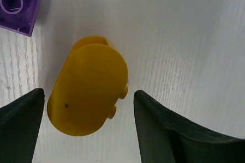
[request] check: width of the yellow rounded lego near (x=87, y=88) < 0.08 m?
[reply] Yes
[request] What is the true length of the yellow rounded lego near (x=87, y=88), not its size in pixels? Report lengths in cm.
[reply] 6.3 cm
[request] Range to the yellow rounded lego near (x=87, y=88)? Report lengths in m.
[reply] 0.128 m
